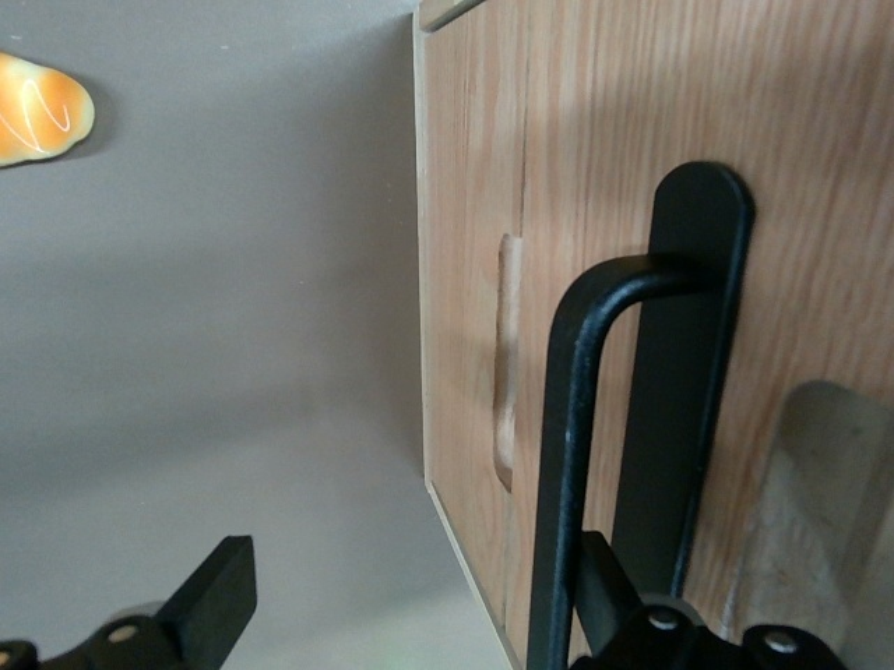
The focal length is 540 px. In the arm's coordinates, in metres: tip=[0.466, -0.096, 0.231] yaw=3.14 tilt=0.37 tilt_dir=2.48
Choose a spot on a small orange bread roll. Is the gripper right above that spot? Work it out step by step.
Small orange bread roll: pixel (45, 105)
Where the gripper would land: (332, 300)
Gap right in the image: about -0.129 m
Gap up in the image: about 0.121 m
Image right, in the arm's axes = (cos(yaw), sin(yaw)) = (cos(3.14), sin(3.14)) = (-1.000, 0.002)
Image up, in the arm's axes = (-sin(yaw), cos(yaw)) = (-0.002, -1.000)
Move = gap right * image right + gap up * image up = -0.129 * (-1.000, 0.002) + 0.121 * (-0.002, -1.000) = (0.129, -0.121) m
Goal = tip + move = (0.466, -0.096) + (0.129, -0.121) = (0.595, -0.217) m
Length of the move = sqrt(0.129^2 + (-0.121)^2) = 0.177 m
Lined up (within 0.02 m)? 0.177 >= 0.02, so no
